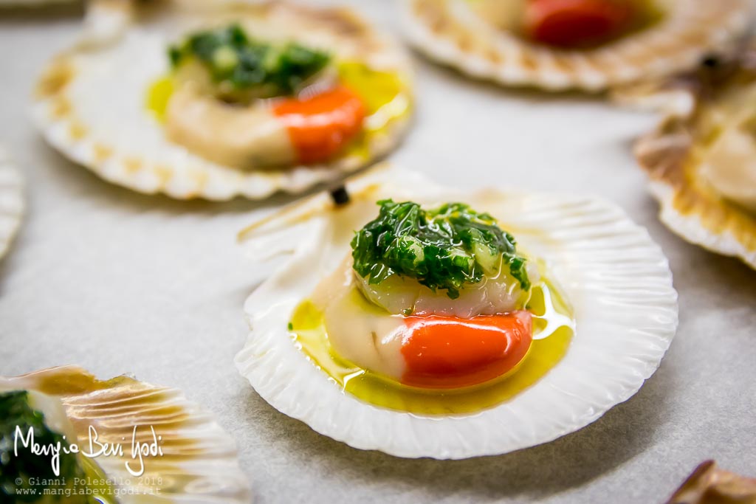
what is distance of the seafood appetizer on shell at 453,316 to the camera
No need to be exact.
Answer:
27 centimeters
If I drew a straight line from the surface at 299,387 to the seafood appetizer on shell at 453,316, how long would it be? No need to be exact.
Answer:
4 centimeters
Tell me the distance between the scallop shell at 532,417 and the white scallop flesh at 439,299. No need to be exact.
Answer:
4 centimeters
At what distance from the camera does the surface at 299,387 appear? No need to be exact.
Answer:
27 centimeters
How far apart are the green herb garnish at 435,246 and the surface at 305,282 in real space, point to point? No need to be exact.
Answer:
4 centimeters
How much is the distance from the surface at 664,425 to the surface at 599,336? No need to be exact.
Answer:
3 centimeters
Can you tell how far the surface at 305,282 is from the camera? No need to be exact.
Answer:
29 centimeters
